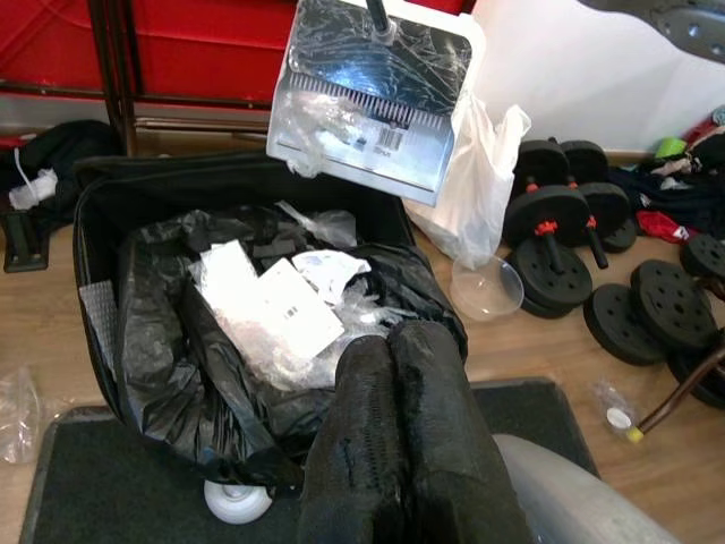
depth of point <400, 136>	582 mm
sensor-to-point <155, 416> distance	527 mm
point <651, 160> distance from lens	1474 mm
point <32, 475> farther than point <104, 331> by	110 mm
